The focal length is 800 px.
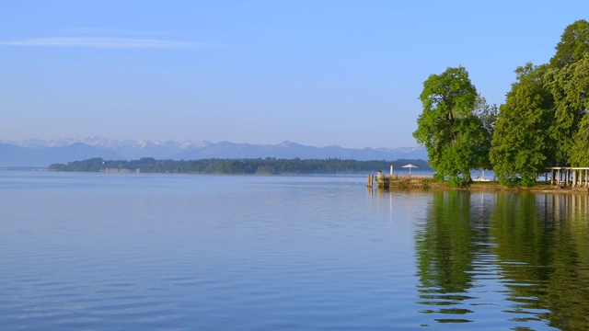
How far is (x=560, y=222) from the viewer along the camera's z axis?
4359 cm

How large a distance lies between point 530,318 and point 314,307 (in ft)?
15.2

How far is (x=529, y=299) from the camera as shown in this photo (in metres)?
18.8

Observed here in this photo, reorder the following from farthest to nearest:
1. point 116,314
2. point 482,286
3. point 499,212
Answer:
point 499,212
point 482,286
point 116,314

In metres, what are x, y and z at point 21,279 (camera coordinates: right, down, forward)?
(-7.38, 3.08, 21.66)

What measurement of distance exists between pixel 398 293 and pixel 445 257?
7590 millimetres

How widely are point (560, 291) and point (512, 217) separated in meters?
28.2

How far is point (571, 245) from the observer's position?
30625mm

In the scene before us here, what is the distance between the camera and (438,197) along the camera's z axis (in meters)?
75.8

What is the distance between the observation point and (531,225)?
134ft

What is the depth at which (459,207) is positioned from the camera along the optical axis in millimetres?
58219

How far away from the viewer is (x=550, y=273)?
23016 mm

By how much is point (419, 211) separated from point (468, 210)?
418 cm

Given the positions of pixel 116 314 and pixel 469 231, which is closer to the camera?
pixel 116 314

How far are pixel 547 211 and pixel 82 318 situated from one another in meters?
42.2

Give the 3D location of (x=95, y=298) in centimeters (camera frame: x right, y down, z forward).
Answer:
(-468, 312, 1880)

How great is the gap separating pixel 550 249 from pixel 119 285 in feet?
53.8

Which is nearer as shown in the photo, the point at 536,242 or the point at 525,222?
the point at 536,242

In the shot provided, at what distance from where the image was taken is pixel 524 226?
40.2 metres

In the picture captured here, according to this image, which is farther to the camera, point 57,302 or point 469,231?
point 469,231

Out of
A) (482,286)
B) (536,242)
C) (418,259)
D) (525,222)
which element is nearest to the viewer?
(482,286)

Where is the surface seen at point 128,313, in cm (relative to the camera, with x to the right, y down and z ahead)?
(-353, 316, 1702)

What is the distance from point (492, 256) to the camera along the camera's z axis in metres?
27.2
